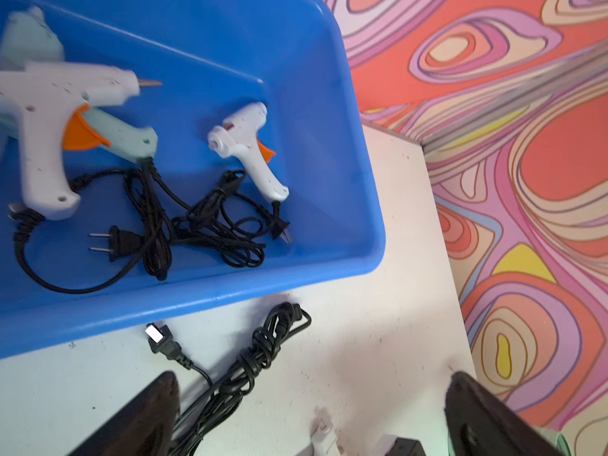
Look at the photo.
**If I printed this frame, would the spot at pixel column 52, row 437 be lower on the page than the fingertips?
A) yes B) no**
A

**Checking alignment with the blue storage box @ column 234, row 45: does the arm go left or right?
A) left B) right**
A

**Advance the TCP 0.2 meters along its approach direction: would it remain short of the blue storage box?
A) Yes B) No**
A

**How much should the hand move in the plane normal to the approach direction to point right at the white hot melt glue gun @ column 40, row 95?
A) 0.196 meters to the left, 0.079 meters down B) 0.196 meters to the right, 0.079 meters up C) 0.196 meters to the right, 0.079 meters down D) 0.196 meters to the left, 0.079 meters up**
D

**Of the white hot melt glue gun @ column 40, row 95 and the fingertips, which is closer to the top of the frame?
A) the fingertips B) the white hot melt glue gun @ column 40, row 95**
B

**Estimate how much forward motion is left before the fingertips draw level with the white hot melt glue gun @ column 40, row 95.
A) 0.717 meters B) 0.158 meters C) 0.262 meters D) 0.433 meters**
B

